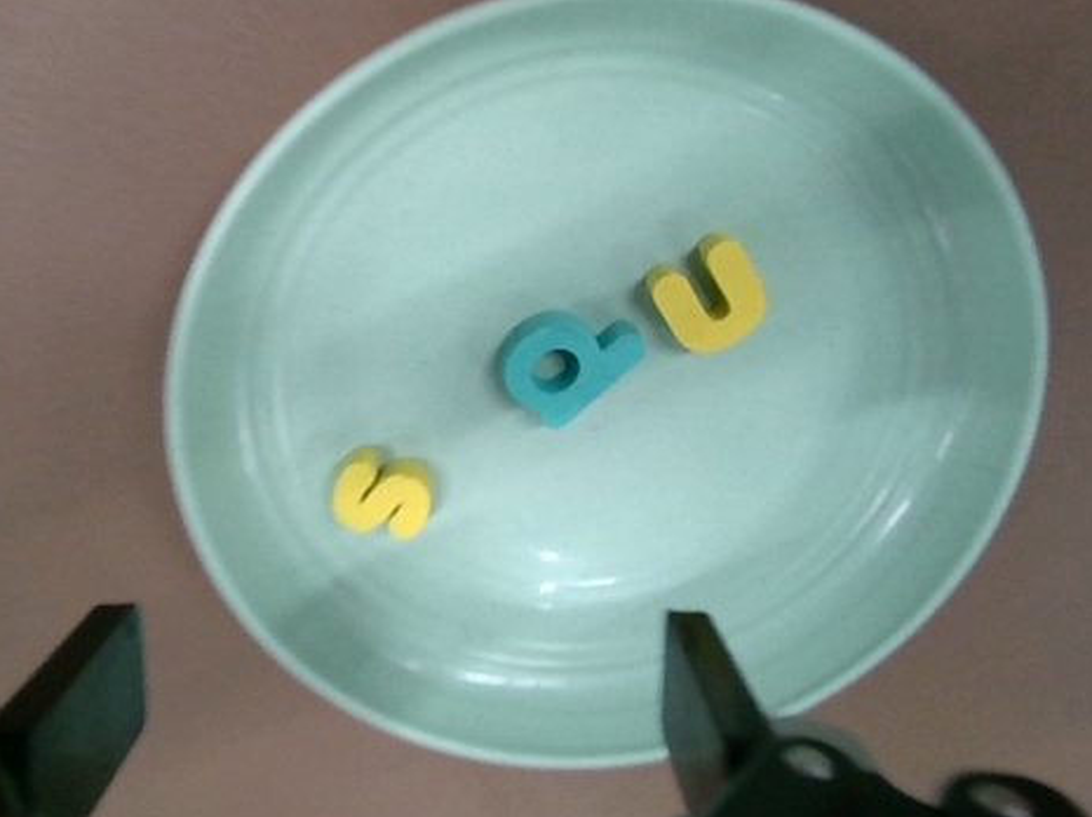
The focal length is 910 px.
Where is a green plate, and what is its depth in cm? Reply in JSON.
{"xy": [583, 534], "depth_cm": 24.0}
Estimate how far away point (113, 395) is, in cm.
22.5
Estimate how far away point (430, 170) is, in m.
0.203
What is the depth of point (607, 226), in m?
0.211
